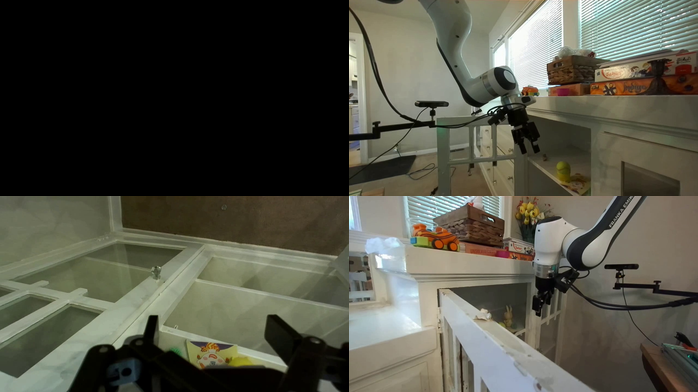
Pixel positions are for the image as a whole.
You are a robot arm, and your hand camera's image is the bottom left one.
Estimate the real-world distance between the picture card at [212, 355] and point [16, 344]. Reply in plain English. -> ~36.3 cm
Find the distance between the picture card at [212, 355] and the camera. Reply in plain English. -> Around 40.9 cm.
Between point [278, 235] and point [139, 226], what's the distance? Reply in plain English. -> That's roughly 69.1 cm.
Is it the case that point [139, 226] is closer to the camera than point [311, 316]? Return a boolean. -> False
